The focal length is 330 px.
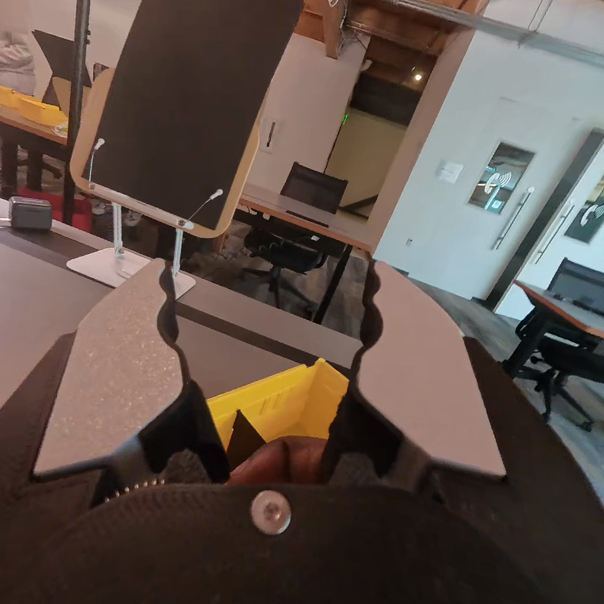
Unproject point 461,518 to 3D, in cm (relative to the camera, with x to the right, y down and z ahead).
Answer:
(2.4, 3.3, 5.6)

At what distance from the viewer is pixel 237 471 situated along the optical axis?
0.261 metres

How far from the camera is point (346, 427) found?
0.273 feet

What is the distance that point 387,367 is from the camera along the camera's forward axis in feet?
0.272

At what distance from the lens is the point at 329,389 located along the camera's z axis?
43.9 cm

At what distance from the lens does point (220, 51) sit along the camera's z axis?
1.842 ft

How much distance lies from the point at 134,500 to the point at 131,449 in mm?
13

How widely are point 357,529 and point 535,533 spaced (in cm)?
2.8

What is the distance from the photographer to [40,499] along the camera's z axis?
5.3 cm

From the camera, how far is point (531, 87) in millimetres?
3969

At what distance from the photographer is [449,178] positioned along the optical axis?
442.2cm

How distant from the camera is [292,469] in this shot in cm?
23.6

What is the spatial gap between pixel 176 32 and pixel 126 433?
0.743 m

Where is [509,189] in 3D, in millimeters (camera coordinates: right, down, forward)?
(2572, -1441, 4417)

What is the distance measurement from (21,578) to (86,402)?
0.031 metres

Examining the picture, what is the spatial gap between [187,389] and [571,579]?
0.225 ft

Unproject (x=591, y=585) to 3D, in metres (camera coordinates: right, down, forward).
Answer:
(0.039, 0.039, 0.053)
